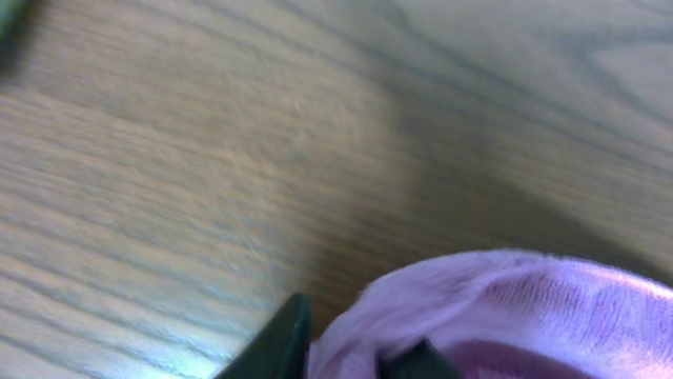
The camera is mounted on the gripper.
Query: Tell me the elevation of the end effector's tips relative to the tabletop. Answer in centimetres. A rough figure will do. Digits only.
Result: 5
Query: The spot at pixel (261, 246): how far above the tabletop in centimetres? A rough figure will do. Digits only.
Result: 0
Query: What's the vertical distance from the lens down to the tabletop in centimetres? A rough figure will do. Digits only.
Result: 15
